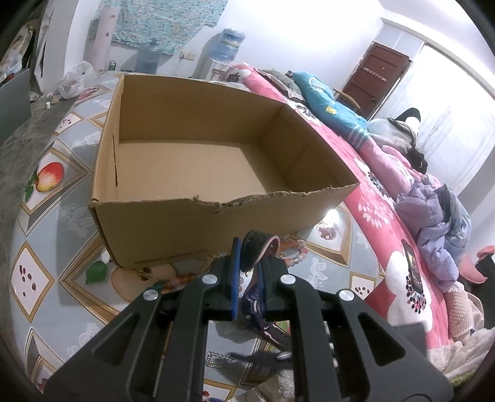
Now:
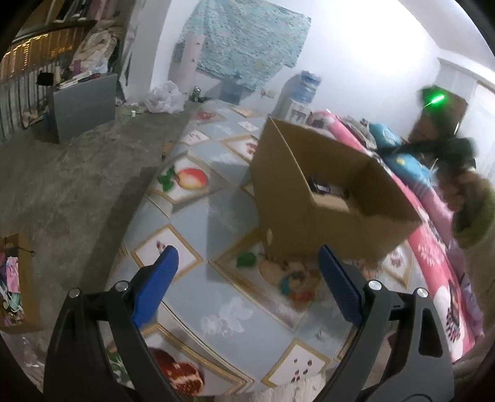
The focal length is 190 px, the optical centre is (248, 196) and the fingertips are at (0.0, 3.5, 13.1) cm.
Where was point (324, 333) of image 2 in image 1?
[216, 357]
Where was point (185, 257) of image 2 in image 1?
[40, 279]
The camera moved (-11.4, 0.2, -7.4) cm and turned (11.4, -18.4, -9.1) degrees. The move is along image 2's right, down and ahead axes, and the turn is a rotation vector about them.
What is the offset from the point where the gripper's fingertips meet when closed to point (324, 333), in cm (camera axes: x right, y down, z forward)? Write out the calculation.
Match in image 1: (216, 357)
Lens distortion: noticeable, but triangulation still works here
Without the rotation = (216, 357) rotated by (-11.4, 18.4, 9.1) degrees = (244, 426)
Disparity in y = 426 - 333 = 93 px
Pixels from centre = 426 - 196 = 230 px
Depth = (focal length * move down - pixels from centre * move ahead) / disparity = (190 * 0.2 - 230 * (-7.4)) / 93 = (38 - (-1702)) / 93 = 1740 / 93 = 18.7 cm
Right of the camera: about 10.0 cm
Down from the camera: about 18.0 cm
Offset = (right, down, depth) - fingertips = (10.0, 18.0, 18.7) - (0.0, 3.5, 13.1) = (10.0, 14.5, 5.6) cm
If I closed now, would that point be between the fingertips? no
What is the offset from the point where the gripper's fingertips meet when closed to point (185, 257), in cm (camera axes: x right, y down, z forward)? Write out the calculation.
Match in image 1: (40, 279)
Lens distortion: too large to triangulate
Depth: about 20.6 cm
Right of the camera: about -7.4 cm
Down from the camera: about 7.1 cm
Offset = (right, down, depth) - fingertips = (-7.4, 7.1, 20.6) - (0.0, 3.5, 13.1) = (-7.4, 3.6, 7.5) cm
If I closed now, would that point be between the fingertips? no
